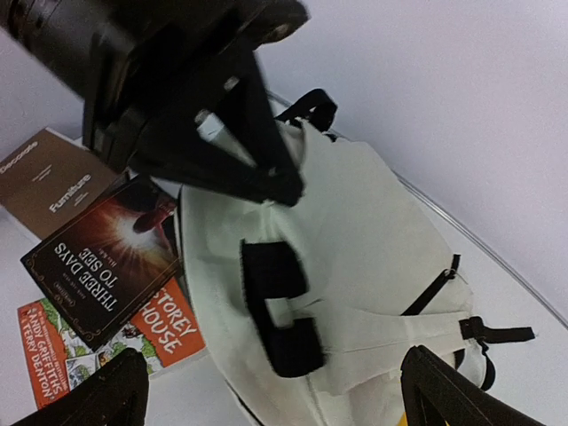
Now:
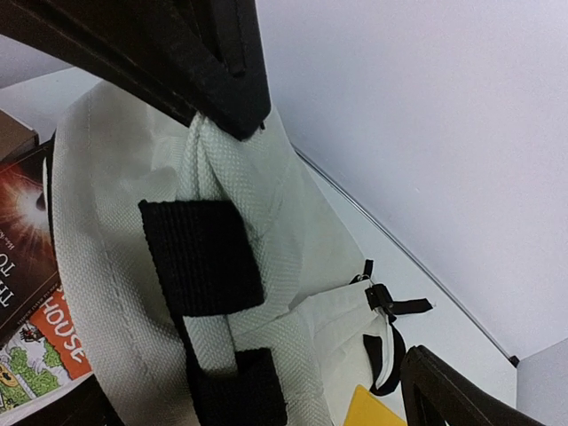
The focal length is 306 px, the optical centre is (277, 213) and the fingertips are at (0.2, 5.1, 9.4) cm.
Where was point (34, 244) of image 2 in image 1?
[132, 261]
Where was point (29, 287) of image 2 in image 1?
[130, 295]
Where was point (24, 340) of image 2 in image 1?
[125, 337]
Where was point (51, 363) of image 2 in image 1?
[147, 354]
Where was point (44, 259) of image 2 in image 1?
[142, 272]
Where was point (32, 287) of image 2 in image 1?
[132, 295]
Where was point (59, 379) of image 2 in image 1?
[152, 366]
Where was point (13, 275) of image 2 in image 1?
[116, 286]
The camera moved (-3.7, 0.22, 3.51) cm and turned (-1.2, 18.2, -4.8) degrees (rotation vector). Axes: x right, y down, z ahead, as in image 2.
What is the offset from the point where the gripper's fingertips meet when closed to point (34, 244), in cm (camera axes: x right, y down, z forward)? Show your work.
In image 1: (132, 261)
Lens distortion: too large to triangulate
Estimated depth ~ 21.3 cm
Right of the camera ~ -21.8 cm
Down from the camera ~ 2.8 cm
From the fingertips = (right, down, depth) - fingertips = (-21.8, 2.8, 21.3) - (0.2, 5.1, 9.4) = (-22.0, -2.3, 11.9) cm
Between the fingers? no
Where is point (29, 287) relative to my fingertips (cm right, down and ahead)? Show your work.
In image 1: (130, 295)
Lens distortion: too large to triangulate
Estimated depth ~ 18.9 cm
Right of the camera ~ -20.4 cm
Down from the camera ~ 6.1 cm
From the fingertips = (right, down, depth) - fingertips = (-20.4, 6.1, 18.9) - (0.2, 5.1, 9.4) = (-20.6, 1.0, 9.5) cm
Between the fingers? no
